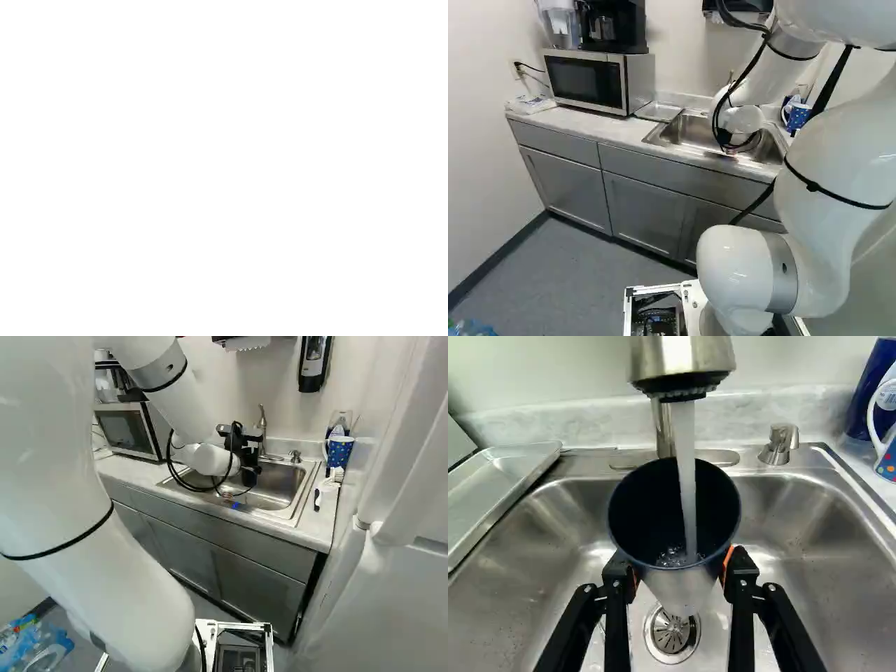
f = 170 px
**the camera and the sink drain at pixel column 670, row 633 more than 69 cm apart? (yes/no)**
No.

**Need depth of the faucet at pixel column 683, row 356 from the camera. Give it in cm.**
6.1 cm.

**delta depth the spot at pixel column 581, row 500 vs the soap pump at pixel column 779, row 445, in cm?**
7.3 cm.

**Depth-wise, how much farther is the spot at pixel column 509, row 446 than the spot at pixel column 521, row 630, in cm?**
11.8 cm.

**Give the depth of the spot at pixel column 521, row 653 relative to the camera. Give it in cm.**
28.0 cm.

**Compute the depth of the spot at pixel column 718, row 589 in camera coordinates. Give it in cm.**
36.5 cm.

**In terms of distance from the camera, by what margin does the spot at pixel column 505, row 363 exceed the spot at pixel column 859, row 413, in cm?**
4.2 cm.

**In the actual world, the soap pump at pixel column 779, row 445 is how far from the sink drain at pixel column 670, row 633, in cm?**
40.5 cm.

